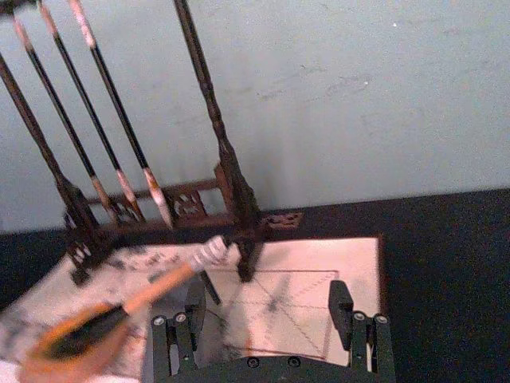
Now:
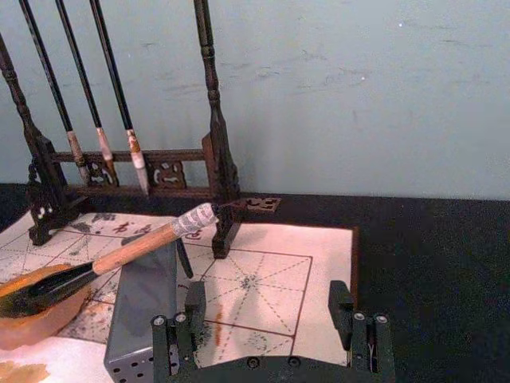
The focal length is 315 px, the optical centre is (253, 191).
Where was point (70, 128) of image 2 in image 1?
[94, 175]
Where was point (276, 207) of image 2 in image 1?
[299, 222]
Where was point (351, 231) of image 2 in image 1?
[375, 239]
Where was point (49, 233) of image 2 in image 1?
[88, 273]
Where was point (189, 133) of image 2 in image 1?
[205, 161]
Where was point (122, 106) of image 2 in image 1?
[136, 149]
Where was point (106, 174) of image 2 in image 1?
[132, 213]
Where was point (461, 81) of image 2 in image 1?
[469, 70]
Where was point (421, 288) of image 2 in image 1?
[454, 293]
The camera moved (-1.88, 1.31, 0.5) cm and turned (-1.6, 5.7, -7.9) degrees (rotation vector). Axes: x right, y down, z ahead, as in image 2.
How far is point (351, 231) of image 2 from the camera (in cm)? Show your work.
Match in image 1: (375, 239)
Lens distortion: small
Corrected for the turn = (375, 239) rotated by (1.6, -5.7, 7.9) degrees = (333, 242)
Shift in x = 333 - 351 = -18 px
Pixels from centre = 333 - 253 = 80 px
Depth = (focal length * move right - pixels from centre * move ahead) / shift = (315 * (-1.88) - 80 * 0.5) / (-18) = (-592.2 - 40) / (-18) = -632.2 / (-18) = 35.1 cm
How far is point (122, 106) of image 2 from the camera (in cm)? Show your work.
Match in image 1: (136, 149)
Lens distortion: small
Corrected for the turn = (136, 149) rotated by (1.6, -5.7, 7.9) degrees = (106, 119)
Shift in x = 106 - 122 = -16 px
Pixels from centre = 106 - 253 = -147 px
Depth = (focal length * move right - pixels from centre * move ahead) / shift = (315 * (-1.88) - (-147) * 0.5) / (-16) = (-592.2 - (-73.5)) / (-16) = -518.7 / (-16) = 32.4 cm
